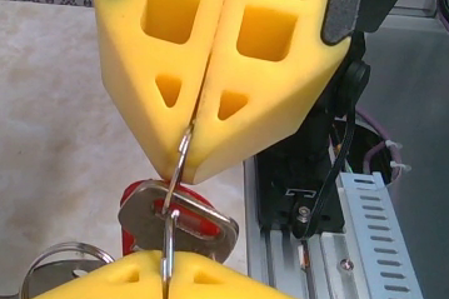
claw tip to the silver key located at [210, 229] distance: 1.6 centimeters
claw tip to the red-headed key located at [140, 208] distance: 1.8 centimeters
